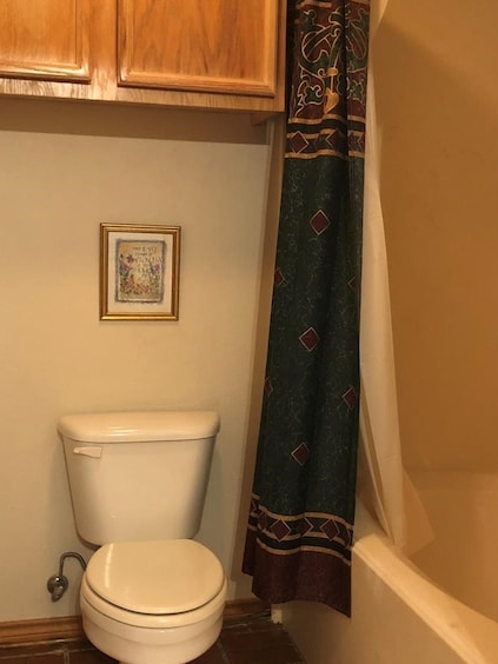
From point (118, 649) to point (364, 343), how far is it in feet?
3.07

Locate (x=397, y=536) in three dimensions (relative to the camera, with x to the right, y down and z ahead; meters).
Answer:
(0.37, 0.52, 1.90)

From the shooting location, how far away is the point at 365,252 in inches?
70.7

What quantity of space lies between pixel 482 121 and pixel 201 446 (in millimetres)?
1413

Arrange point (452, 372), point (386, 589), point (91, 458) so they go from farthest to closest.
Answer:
point (452, 372) > point (91, 458) > point (386, 589)

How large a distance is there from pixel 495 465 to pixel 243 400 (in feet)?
2.95

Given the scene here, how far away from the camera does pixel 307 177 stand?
75.3 inches

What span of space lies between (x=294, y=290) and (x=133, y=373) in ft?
2.14

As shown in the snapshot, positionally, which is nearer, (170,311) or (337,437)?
(337,437)

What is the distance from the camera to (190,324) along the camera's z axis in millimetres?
2352

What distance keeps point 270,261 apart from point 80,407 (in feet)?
2.42

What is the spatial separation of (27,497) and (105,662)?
1.77 ft

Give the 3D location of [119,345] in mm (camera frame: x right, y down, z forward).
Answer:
(-401, 42, 2309)

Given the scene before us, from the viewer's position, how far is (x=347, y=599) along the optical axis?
1.92 m

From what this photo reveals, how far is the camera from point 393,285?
2.46m

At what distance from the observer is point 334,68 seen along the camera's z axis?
71.2 inches

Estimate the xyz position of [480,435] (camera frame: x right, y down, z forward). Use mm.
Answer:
(794, 352, 2560)

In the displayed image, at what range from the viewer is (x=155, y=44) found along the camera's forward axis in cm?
191

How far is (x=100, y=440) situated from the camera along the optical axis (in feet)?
6.94

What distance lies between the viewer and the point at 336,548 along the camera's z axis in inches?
75.7

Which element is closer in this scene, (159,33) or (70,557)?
(159,33)

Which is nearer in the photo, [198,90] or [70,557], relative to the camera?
[198,90]

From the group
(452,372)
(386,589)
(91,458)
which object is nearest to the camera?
(386,589)
